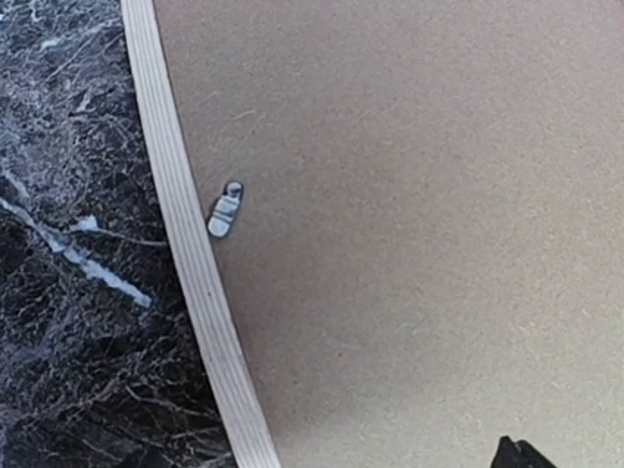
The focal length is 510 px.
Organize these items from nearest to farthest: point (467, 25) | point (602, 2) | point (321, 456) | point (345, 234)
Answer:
point (321, 456) < point (345, 234) < point (467, 25) < point (602, 2)

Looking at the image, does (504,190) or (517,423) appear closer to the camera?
(517,423)

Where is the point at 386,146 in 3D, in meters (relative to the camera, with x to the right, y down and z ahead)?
(0.032, -0.038, 0.214)

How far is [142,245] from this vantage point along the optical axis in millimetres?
193

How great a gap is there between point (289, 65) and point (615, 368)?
0.210m

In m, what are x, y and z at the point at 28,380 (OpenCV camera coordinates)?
(-0.111, 0.058, 0.171)

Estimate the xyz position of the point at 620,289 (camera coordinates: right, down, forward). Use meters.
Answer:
(0.152, 0.029, 0.217)

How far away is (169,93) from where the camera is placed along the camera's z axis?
8.11 inches

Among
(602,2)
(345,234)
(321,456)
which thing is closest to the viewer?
(321,456)

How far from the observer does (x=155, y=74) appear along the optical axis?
20.7 cm

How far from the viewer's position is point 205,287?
0.615 feet

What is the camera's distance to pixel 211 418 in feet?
0.597

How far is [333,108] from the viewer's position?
21.4cm

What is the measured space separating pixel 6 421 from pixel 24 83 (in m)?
0.147

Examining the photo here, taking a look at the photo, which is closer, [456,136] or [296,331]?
[296,331]

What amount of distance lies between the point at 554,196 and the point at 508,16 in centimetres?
10.6

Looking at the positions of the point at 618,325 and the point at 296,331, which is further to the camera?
the point at 618,325

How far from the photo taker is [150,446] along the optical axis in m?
0.175

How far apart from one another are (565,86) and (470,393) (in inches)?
6.71

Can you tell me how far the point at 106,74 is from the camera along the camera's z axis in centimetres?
20.8

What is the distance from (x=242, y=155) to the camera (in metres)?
0.204

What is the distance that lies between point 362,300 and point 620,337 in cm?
13.3

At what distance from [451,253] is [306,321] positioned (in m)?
0.067
